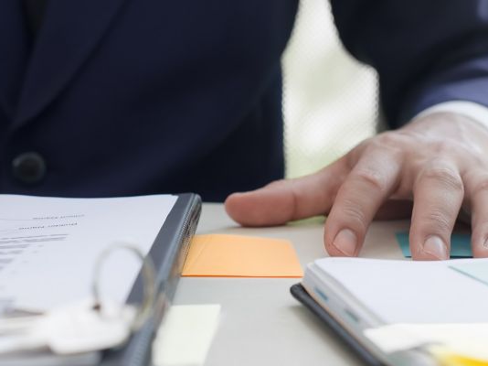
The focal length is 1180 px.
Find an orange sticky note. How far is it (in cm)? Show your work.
Position in the image: (241, 257)
Edge pixels: (187, 256), (298, 259)
Span in pixels = √((298 − 187)² + (259 − 256)²) = 111 px
Actual span ≈ 5.8 cm
Distance from the camera = focal length × actual span ÷ span in pixels = 1180 × 5.8 ÷ 111 = 61.7 cm
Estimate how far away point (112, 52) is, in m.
0.840
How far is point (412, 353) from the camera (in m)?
0.439
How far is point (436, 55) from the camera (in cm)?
89.0
